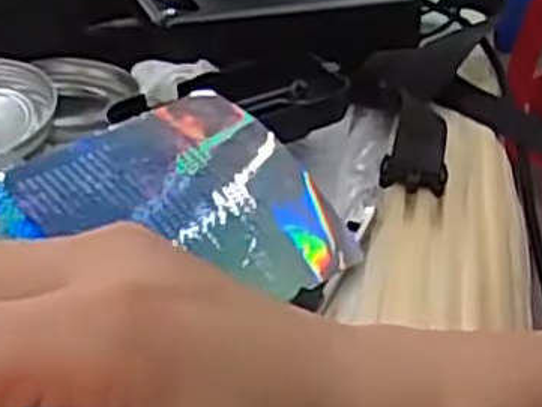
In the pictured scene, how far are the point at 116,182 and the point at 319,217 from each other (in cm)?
8.4

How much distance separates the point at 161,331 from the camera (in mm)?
176

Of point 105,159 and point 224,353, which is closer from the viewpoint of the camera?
point 224,353

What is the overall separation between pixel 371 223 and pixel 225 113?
0.268 feet

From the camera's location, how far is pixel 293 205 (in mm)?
400

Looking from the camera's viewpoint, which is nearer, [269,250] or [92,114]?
[269,250]

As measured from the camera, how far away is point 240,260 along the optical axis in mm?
375

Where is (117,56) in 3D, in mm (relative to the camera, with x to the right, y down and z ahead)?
(-82, -79, 520)

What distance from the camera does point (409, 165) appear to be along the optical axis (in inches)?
17.11

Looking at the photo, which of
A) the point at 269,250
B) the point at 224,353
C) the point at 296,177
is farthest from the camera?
the point at 296,177

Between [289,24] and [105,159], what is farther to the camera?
[289,24]

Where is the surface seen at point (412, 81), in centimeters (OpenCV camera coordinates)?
(7.4, -6.4, 50.3)

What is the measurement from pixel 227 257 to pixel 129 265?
190 mm

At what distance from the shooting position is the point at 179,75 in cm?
49.1

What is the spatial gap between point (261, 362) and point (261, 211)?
0.669ft

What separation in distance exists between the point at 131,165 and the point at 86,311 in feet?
0.78

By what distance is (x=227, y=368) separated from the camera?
181mm

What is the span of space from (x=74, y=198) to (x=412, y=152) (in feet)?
0.50

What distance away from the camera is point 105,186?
0.40m

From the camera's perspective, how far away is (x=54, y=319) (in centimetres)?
17.1

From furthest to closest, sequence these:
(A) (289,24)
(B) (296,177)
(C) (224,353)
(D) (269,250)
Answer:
(A) (289,24), (B) (296,177), (D) (269,250), (C) (224,353)

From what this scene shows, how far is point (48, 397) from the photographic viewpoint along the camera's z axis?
0.17 m

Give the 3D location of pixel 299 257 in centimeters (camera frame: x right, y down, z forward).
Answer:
(1.1, 2.1, 38.0)
